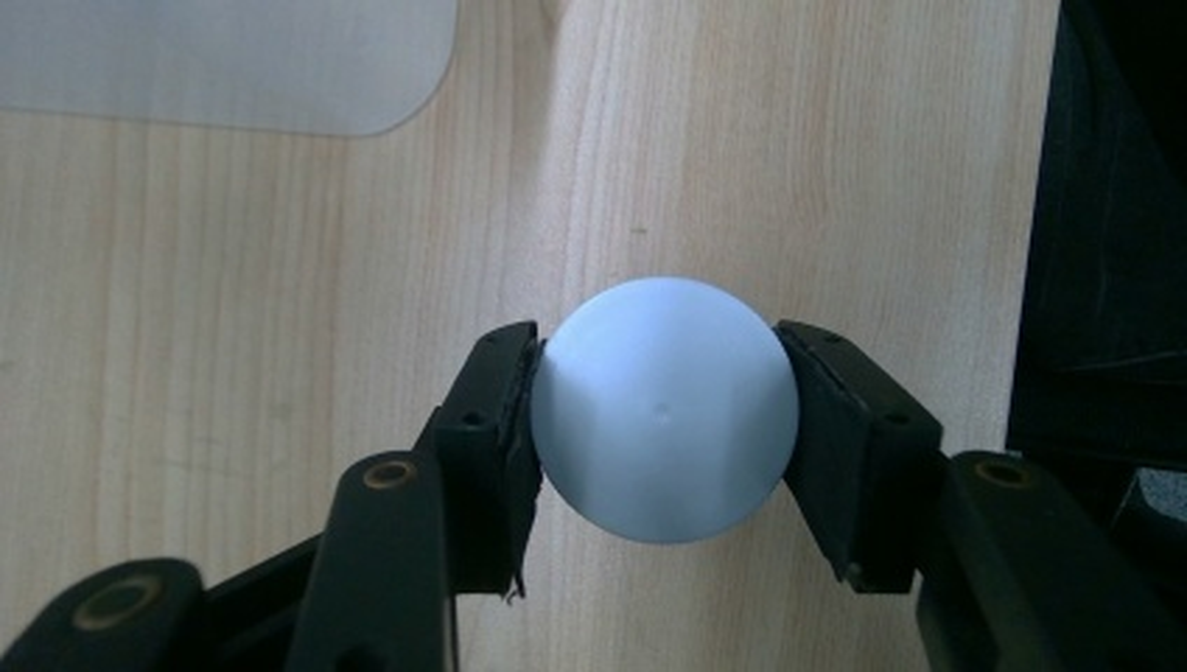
Query: Any idea how wide the white ball is in cm?
Result: 3.9 cm
Query: What distance separates the white ball from the camera in cm?
Result: 8.8 cm
